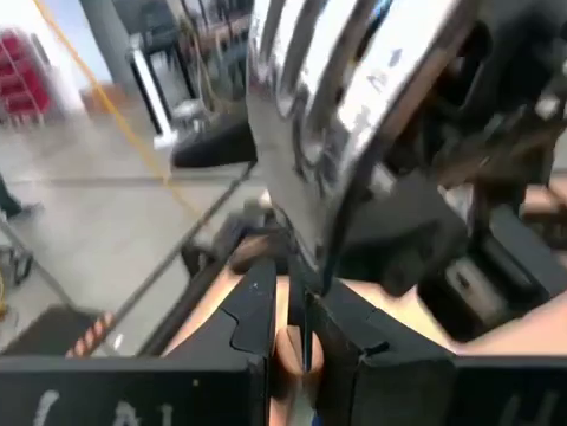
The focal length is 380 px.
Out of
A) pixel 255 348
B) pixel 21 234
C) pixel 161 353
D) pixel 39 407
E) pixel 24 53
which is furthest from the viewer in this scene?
pixel 24 53

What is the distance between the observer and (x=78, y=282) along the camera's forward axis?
7.515 feet

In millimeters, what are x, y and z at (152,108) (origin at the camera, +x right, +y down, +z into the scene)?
(-1477, -1180, 4211)

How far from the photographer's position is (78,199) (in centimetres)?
345.6

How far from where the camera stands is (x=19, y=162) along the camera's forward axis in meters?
4.875

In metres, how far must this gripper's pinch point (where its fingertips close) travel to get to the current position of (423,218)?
0.060

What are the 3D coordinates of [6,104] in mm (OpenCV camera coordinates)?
(-4291, -1679, 5544)

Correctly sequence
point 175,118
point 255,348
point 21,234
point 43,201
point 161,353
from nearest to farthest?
point 255,348 < point 161,353 < point 21,234 < point 43,201 < point 175,118

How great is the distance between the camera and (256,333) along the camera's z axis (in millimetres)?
65

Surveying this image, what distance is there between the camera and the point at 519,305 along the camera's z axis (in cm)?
13.8

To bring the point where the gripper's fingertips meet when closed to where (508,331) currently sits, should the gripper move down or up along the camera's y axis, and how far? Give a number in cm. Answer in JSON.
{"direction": "down", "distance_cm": 9.9}

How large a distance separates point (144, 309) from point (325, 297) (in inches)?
81.55

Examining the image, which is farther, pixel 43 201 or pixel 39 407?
pixel 43 201

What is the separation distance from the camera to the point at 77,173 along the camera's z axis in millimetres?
4074

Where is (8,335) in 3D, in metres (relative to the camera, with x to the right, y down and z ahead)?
(-1.509, 0.673, 1.955)

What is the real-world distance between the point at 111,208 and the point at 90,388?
338.7 cm

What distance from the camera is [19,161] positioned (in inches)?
193.69

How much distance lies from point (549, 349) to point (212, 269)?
0.407 m

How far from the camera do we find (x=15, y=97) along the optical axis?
18.280 feet

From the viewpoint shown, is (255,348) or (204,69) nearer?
(255,348)

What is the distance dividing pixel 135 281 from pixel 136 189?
4.525 ft

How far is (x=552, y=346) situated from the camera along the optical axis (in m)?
0.375

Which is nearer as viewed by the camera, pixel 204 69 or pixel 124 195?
pixel 124 195

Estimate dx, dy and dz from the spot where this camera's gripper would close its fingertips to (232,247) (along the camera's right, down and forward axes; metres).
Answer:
(-0.084, 0.036, 0.497)

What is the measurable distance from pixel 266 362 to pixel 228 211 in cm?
263.3

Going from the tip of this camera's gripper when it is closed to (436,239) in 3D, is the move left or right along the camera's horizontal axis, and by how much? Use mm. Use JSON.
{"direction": "right", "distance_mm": 54}

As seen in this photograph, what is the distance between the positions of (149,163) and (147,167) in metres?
0.108
